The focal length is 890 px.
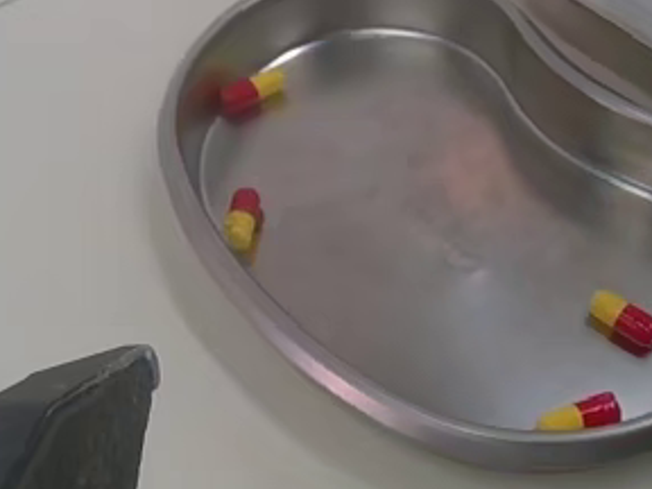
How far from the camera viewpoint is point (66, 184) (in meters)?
0.27

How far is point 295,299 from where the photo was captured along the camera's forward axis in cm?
22.9

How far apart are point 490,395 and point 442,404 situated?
11mm

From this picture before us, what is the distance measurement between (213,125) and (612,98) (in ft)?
0.37

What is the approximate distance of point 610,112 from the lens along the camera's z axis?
229mm

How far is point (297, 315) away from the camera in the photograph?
0.23 meters

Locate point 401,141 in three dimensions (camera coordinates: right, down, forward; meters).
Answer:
(0.022, -0.030, 0.261)

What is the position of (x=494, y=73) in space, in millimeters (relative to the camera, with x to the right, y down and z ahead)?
(50, -50, 262)

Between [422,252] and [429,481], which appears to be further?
[422,252]

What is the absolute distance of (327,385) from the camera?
187mm

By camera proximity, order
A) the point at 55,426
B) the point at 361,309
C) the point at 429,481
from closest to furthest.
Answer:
the point at 55,426 → the point at 429,481 → the point at 361,309

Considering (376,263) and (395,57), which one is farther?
(395,57)

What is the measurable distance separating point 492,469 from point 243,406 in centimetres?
6.0

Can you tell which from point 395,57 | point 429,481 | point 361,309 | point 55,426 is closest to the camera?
point 55,426

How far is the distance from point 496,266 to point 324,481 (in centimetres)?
7.3

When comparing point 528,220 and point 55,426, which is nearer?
point 55,426

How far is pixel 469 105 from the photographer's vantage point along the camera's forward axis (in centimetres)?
26.6

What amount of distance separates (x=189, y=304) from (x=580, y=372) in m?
0.10

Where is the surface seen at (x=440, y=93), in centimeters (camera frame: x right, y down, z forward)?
(3.5, -4.5, 27.0)

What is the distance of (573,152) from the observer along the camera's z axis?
0.24 metres

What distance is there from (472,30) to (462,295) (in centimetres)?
8.5

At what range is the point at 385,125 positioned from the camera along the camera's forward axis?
0.27m

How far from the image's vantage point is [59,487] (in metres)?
0.07
